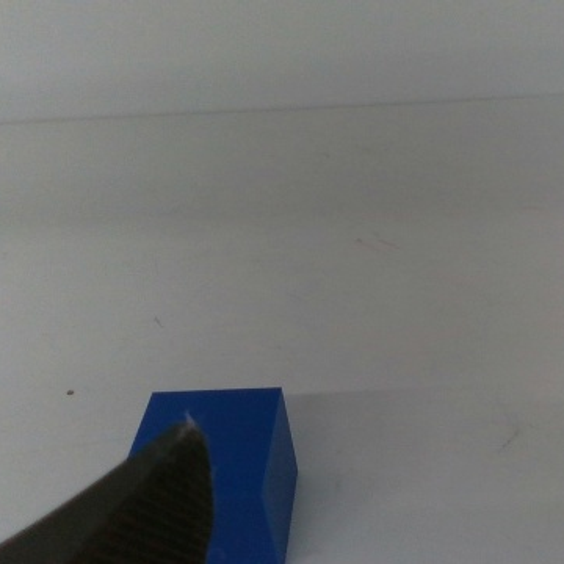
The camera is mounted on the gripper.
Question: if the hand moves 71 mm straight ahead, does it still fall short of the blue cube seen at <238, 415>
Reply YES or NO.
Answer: YES

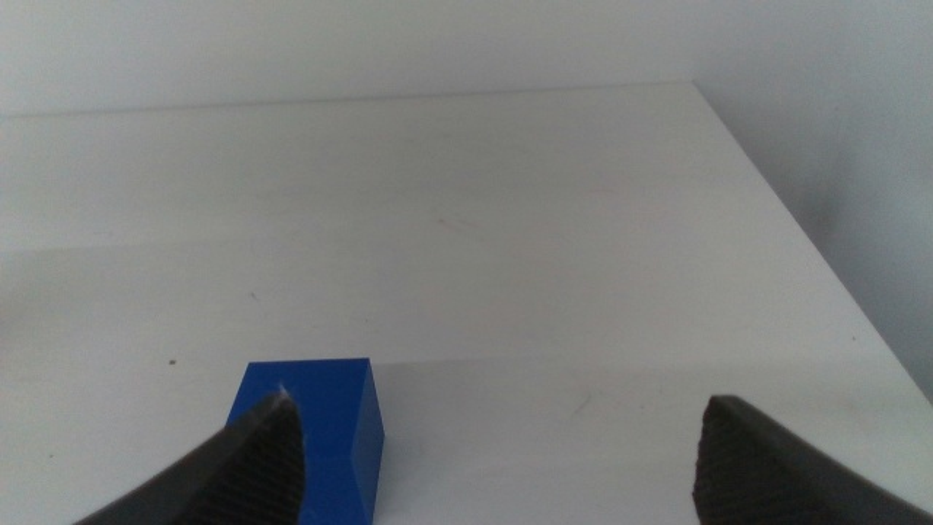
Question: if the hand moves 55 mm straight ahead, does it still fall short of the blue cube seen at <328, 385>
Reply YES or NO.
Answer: YES

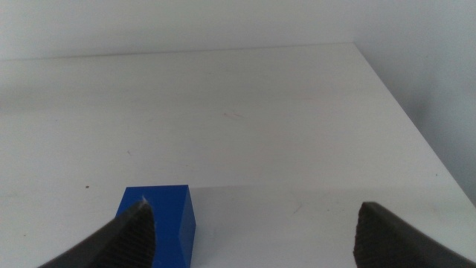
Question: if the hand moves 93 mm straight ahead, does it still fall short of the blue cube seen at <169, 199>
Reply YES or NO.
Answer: YES

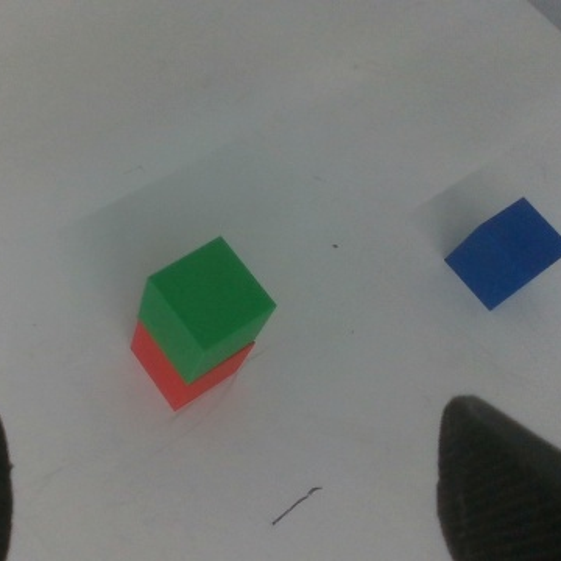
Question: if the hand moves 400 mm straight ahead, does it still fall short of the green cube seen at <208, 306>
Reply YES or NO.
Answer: NO

